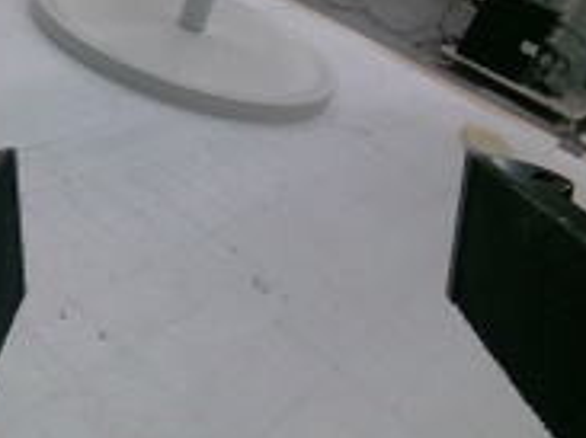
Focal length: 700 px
Prompt: does the surface at 158,391 exceed 30 cm in distance from the camera
Answer yes or no.
Response: no

Prompt: Determine the distance from the surface at 212,75 to the surface at 158,391. I need it in cm. Just the number.
Response: 23

Prompt: What's the depth to the surface at 369,55? I need it in cm. Just the number.
Response: 60

Prompt: Between the surface at 4,423 and the surface at 212,75, which is at greater depth?
Response: surface at 212,75

Prompt: Please tell me the depth of the surface at 126,39 as seen from the camera. I need it in cm. Just the number.
Response: 39

